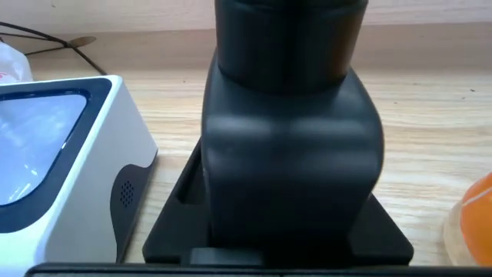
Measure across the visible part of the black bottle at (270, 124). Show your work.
Actual size ~ 3.9 cm
Edges: (202, 124), (380, 124)
Apparent size = 380 - 202 = 178 px
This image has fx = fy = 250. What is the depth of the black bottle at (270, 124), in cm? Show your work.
Distance = focal length * actual size / apparent size = 250 * 3.9 / 178 = 5.5 cm
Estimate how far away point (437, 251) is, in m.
0.13
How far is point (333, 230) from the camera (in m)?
0.07
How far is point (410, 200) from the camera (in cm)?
15.5
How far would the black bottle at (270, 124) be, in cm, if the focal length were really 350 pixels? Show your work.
Distance = focal length * actual size / apparent size = 350 * 3.9 / 178 = 7.7 cm
